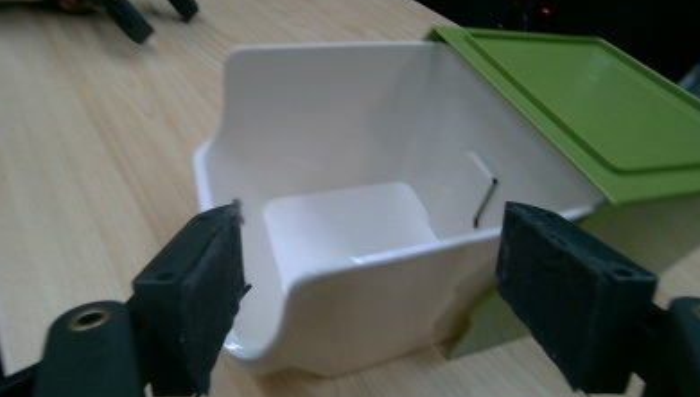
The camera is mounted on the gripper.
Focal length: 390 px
Query: depth of the container at pixel [343, 137]
(Unit: mm) No need to be exact.
Result: Approx. 269 mm
Query: Estimate, in the real 3D scene, the distance from the surface at [243, 112] to the container at pixel [343, 137]. (Unit: mm) No need to be exact.
Result: Approx. 71 mm
Query: i need the depth for the surface at [295, 164]
(Unit: mm) No need to be exact.
Result: Approx. 269 mm
Query: How much is the distance from the surface at [397, 349] to the surface at [135, 40], in mm? No need to be exact.
Result: Approx. 363 mm
Query: Of the surface at [243, 112] and the surface at [284, 212], which sits deeper in the scene?
Result: The surface at [284, 212]
Query: Check if the surface at [142, 54] is closer to camera than the surface at [397, 349].
Result: No
